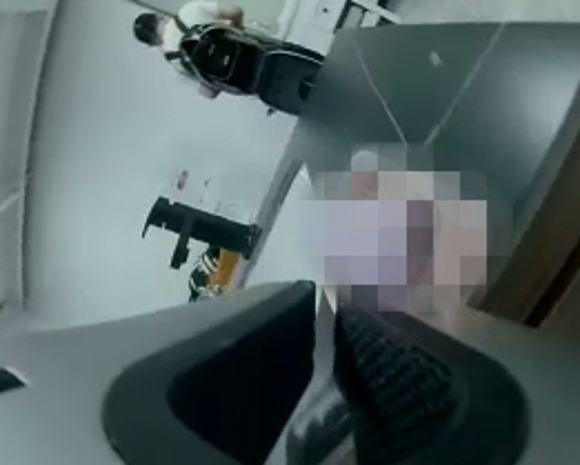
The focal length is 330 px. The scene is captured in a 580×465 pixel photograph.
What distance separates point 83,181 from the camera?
3196mm

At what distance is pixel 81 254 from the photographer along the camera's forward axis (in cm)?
363.6

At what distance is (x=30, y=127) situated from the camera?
273.0cm

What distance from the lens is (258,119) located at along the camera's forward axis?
2.946 meters

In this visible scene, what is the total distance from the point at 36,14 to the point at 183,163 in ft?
6.194

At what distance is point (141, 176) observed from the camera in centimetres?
319.6

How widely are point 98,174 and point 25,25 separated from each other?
1.541m

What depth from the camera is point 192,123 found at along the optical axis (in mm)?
2944

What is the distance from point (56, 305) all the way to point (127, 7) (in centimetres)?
361.6

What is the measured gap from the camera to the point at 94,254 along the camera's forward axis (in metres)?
3.639

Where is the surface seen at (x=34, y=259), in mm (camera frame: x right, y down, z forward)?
(-2977, 485, 3660)

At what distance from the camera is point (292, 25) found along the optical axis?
2.046 m

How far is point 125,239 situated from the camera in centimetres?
354.9

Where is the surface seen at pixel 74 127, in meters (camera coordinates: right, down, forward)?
(-2.105, -0.869, 2.903)

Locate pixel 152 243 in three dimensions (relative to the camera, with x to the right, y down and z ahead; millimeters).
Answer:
(-1449, 162, 3586)

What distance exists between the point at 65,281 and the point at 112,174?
1.613 m
